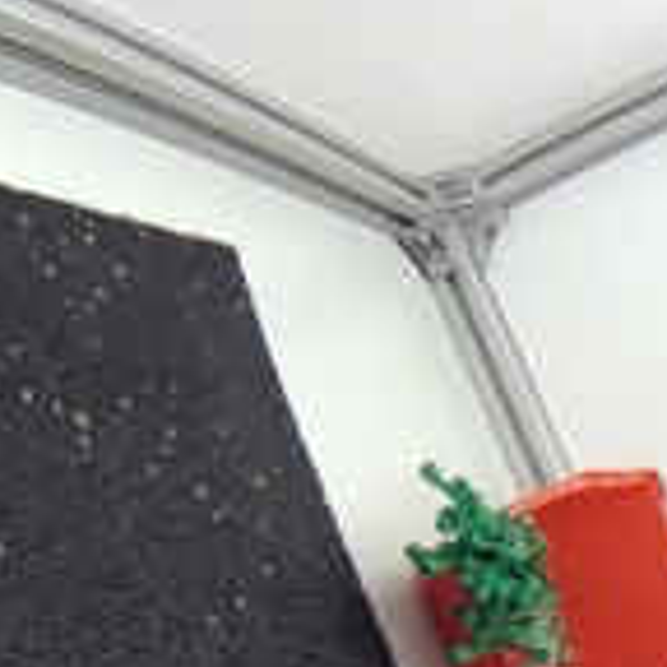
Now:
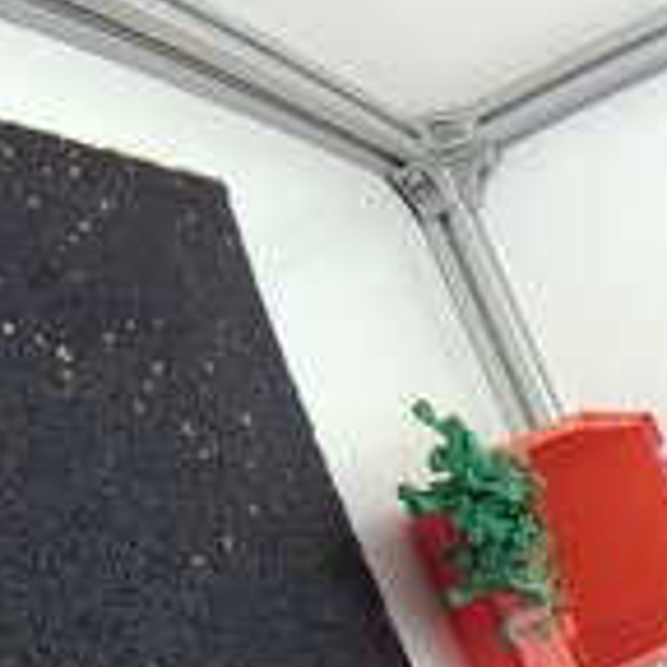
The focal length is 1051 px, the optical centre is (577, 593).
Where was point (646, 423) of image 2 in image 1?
[651, 480]
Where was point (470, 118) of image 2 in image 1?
[476, 178]
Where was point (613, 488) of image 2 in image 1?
[619, 546]
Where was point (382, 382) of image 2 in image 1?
[390, 443]
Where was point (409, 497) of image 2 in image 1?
[418, 558]
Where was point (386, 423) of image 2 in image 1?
[395, 485]
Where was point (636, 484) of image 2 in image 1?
[642, 540]
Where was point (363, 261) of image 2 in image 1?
[373, 322]
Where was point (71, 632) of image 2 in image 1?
out of view
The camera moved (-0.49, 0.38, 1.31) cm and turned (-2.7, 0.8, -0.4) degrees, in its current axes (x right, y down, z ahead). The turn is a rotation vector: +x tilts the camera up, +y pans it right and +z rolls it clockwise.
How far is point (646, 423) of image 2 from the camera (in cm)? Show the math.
In image 1: (651, 480)
Lens distortion: small
With the camera's turn undone = (651, 480) rotated by (2.7, -0.8, 0.4) degrees = (638, 430)
Shift in x = 638 - 646 = -8 px, too small to triangulate
Depth ≈ 74.0 cm
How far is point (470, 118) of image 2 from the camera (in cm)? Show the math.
In image 1: (476, 178)
Lens distortion: too large to triangulate
Depth ≈ 83.0 cm
